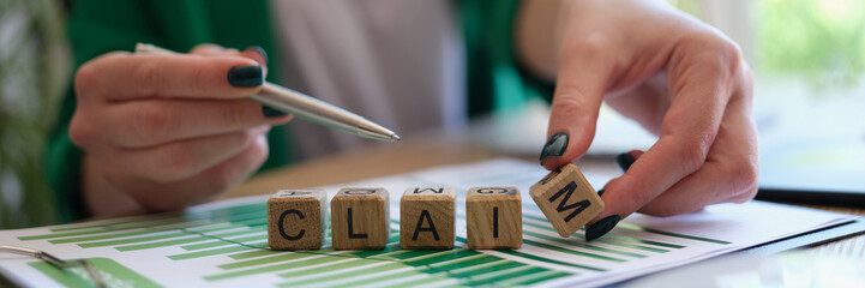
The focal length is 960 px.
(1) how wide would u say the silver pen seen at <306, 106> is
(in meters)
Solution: Approximately 0.010m.
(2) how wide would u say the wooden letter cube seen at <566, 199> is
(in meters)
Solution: Approximately 0.022m.
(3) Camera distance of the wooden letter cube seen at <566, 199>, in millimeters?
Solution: It's about 395mm away.
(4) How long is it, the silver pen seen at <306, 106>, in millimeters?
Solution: Somewhere around 130mm.
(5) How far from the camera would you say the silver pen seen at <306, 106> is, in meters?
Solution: 0.451m, roughly.
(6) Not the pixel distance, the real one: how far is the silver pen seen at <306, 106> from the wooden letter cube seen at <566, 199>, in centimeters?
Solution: 13.4cm
